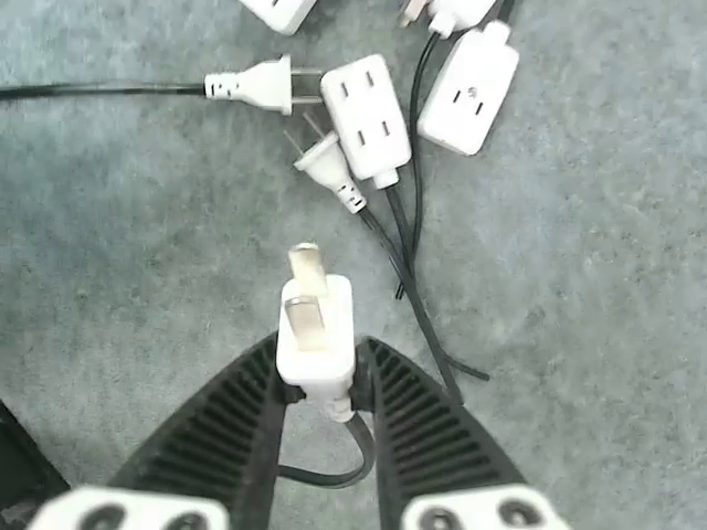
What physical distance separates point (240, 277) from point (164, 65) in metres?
0.10

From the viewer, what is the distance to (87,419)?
0.26m

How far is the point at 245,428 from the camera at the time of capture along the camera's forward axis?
9.6cm

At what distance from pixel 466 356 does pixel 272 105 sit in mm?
164

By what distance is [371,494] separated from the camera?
28.5 cm

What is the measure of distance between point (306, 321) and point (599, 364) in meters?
0.23

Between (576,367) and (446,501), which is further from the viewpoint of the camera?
(576,367)

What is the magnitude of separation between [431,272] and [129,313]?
15.5 cm

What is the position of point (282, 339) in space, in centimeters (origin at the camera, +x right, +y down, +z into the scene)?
(-1.9, 1.7, 11.7)

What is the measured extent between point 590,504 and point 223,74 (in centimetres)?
31.5

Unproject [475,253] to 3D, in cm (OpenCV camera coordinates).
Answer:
(5.9, -0.7, 26.3)

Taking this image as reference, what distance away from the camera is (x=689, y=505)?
0.31 m

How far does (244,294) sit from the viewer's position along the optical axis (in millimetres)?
255

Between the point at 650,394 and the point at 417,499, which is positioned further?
the point at 650,394

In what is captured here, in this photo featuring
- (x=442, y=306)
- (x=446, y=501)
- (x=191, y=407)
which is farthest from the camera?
(x=442, y=306)

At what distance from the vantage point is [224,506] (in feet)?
0.26

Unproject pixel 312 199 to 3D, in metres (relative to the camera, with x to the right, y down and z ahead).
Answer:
(-0.026, -0.033, 0.249)

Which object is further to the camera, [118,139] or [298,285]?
[118,139]

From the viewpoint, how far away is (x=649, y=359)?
0.937ft

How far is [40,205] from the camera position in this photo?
0.24 meters

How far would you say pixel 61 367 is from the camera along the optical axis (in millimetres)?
254

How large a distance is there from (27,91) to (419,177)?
185 mm

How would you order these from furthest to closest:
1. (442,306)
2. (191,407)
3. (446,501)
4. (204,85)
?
1. (442,306)
2. (204,85)
3. (191,407)
4. (446,501)
